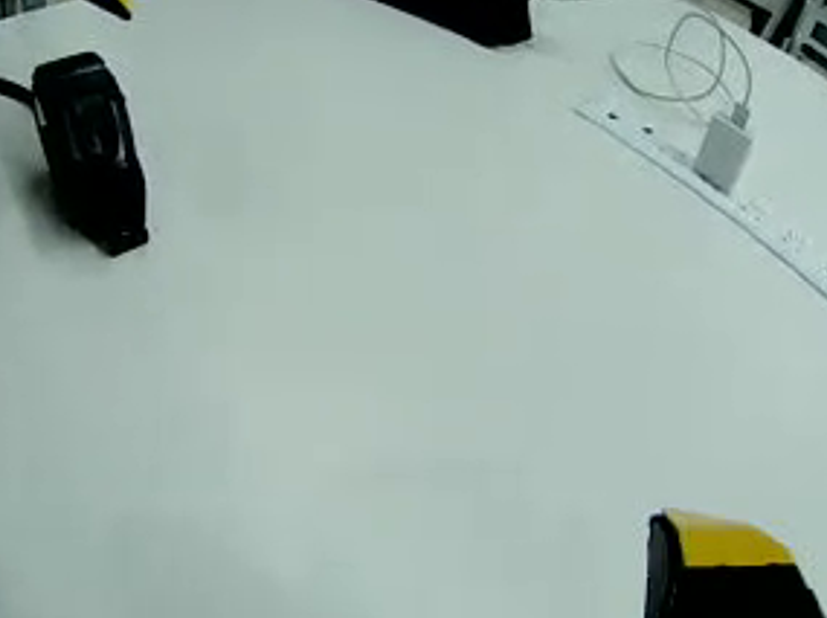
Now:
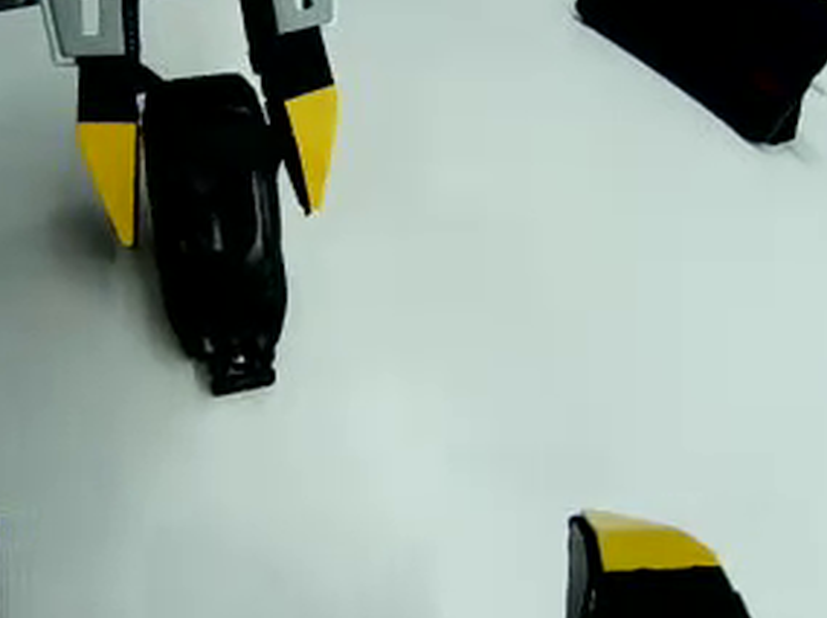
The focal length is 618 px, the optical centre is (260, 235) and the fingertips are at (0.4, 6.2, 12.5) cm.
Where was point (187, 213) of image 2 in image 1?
[75, 138]
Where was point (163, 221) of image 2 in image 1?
[61, 147]
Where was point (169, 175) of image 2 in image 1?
[61, 117]
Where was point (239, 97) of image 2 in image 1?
[91, 62]
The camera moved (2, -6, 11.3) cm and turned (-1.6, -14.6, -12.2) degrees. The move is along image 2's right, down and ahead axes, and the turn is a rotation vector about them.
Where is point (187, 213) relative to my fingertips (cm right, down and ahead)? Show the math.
Same point in image 1: (75, 138)
Lens distortion: too large to triangulate
Depth by eye ≈ 19.4 cm
Right of the camera = (x - centre x) · depth / focal length = (187 - 260) · 19.4 / 618 = -2.3 cm
Down from the camera = (y - centre y) · depth / focal length = (213 - 235) · 19.4 / 618 = -0.7 cm
From the fingertips = (right, down, depth) - fingertips = (-2.3, -0.7, 19.4) - (0.4, 6.2, 12.5) = (-2.7, -6.9, 6.9) cm
Between the fingers? no
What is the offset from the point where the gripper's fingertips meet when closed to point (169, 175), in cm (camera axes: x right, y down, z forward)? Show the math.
Same point in image 1: (61, 117)
Lens distortion: too large to triangulate
Depth by eye ≈ 19.3 cm
Right of the camera = (x - centre x) · depth / focal length = (169 - 260) · 19.3 / 618 = -2.8 cm
Down from the camera = (y - centre y) · depth / focal length = (175 - 235) · 19.3 / 618 = -1.9 cm
From the fingertips = (right, down, depth) - fingertips = (-2.8, -1.9, 19.3) - (0.4, 6.2, 12.5) = (-3.2, -8.1, 6.8) cm
Between the fingers? no
